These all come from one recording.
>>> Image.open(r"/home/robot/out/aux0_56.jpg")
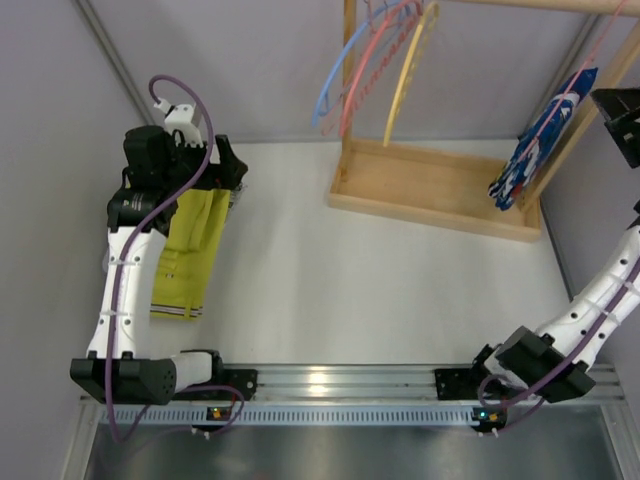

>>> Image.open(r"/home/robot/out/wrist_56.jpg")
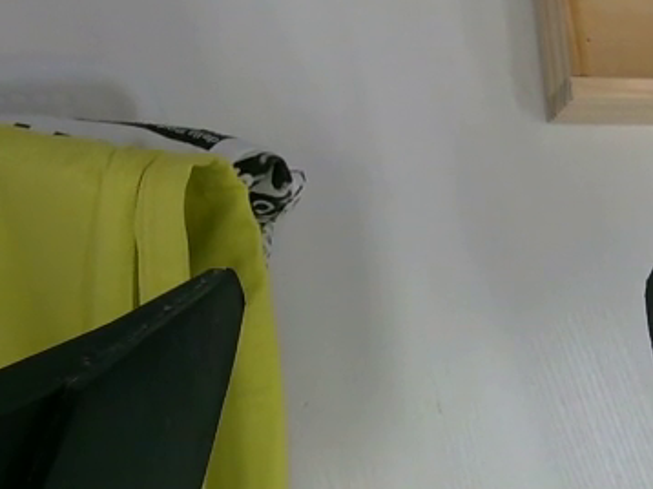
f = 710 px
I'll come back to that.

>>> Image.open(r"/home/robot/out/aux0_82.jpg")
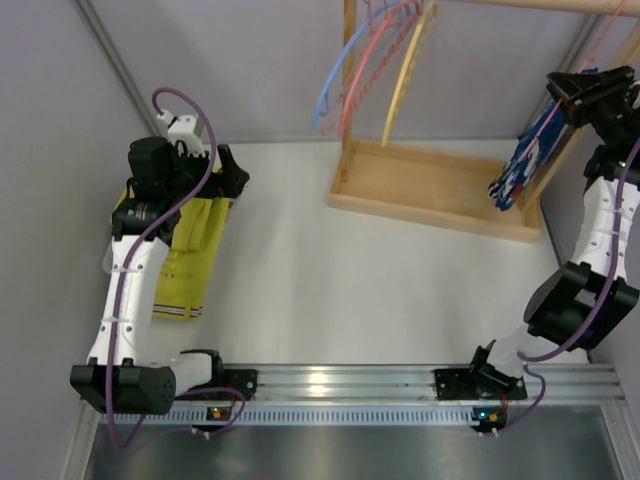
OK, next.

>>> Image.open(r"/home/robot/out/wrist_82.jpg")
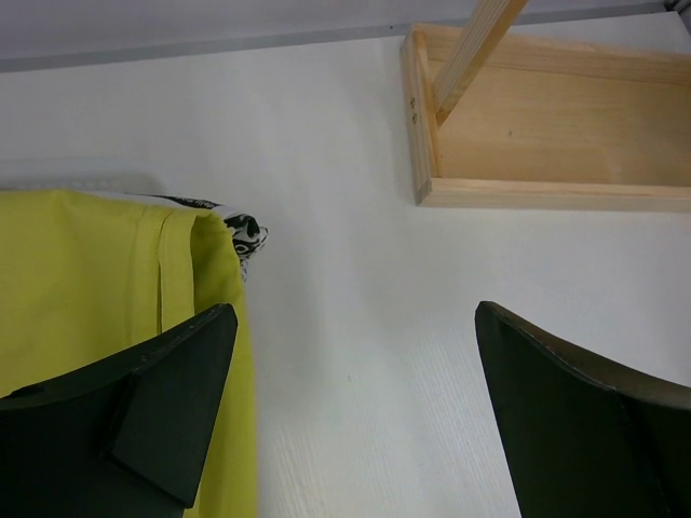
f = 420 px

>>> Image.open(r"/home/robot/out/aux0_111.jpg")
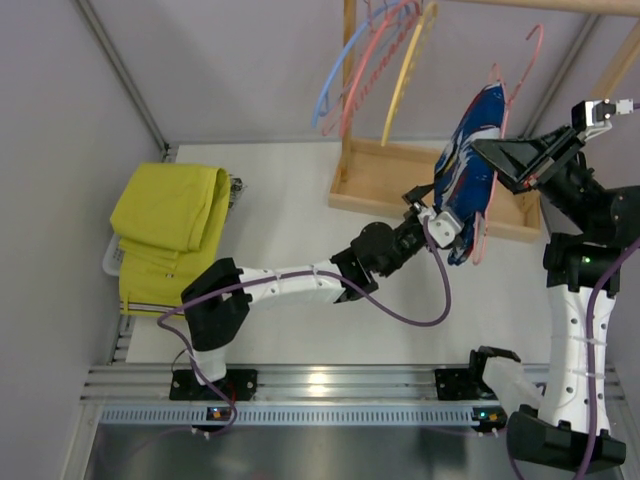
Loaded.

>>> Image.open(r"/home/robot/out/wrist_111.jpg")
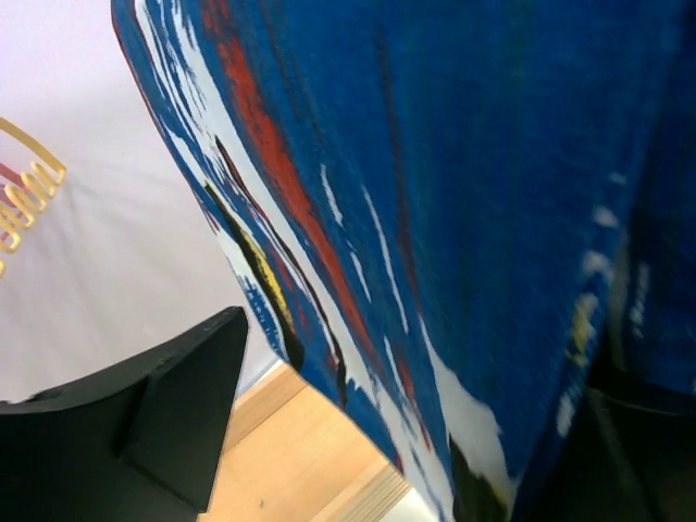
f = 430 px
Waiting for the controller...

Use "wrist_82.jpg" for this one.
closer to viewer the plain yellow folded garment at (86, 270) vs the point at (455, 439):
plain yellow folded garment at (86, 270)
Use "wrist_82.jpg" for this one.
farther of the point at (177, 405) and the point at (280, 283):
point at (280, 283)
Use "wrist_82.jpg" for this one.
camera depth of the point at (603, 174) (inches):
23.3
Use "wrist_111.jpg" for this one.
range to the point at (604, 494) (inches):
2.7
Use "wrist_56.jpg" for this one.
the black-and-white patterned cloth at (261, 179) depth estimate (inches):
11.9
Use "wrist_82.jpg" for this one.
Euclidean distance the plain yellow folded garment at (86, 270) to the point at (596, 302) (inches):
22.0
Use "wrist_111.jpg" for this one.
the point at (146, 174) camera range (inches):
21.7
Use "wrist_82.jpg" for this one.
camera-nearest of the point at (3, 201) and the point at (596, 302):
point at (3, 201)
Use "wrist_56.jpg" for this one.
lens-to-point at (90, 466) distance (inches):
3.8
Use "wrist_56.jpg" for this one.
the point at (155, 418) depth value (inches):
4.6
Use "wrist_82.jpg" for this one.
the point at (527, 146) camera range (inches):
22.8
